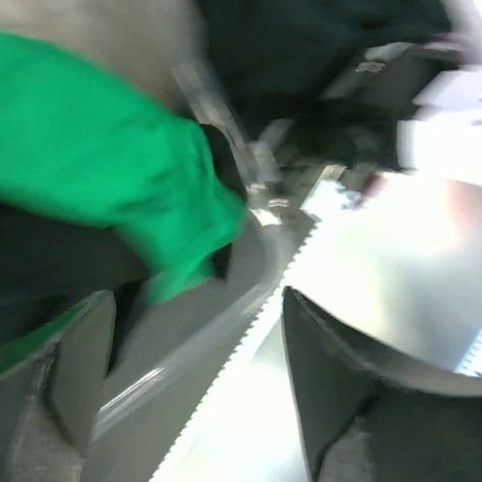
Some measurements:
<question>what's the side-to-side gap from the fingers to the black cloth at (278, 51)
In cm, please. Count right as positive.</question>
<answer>7.3</answer>
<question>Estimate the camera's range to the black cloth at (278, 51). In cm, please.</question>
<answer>36.3</answer>
